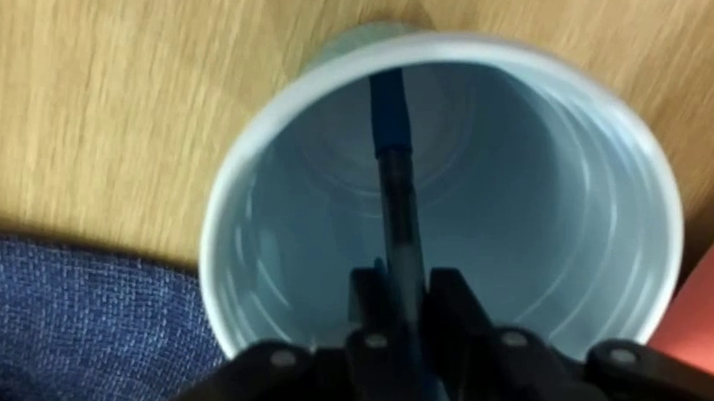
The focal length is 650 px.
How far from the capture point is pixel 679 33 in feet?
0.807

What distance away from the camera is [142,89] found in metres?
0.232

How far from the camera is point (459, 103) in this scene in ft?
0.780

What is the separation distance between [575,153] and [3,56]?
0.627ft

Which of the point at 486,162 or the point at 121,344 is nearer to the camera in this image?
the point at 486,162

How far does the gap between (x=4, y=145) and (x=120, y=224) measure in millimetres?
52

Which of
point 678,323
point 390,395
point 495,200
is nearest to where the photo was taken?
point 390,395

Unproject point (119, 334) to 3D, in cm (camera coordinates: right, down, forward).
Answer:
(-9.9, 5.6, 25.9)

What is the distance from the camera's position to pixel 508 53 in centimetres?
12.9

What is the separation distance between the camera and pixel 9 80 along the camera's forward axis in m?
0.226

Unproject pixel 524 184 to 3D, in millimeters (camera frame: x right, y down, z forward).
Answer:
(51, -4, 208)

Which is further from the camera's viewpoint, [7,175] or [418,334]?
[7,175]

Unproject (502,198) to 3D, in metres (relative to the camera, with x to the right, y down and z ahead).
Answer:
(0.046, 0.000, 0.218)

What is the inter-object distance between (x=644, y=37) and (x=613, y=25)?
13 millimetres

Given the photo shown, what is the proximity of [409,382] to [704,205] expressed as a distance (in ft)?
0.700

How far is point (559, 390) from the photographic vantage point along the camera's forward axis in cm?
10.6

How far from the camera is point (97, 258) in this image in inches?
9.68

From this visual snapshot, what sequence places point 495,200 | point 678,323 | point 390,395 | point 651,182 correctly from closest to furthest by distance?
point 390,395 → point 651,182 → point 495,200 → point 678,323

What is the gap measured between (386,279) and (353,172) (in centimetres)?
9.1

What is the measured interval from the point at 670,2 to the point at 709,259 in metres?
0.093

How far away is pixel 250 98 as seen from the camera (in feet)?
0.777

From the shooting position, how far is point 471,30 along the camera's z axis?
23.8 cm

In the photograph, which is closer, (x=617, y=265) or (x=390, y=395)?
(x=390, y=395)
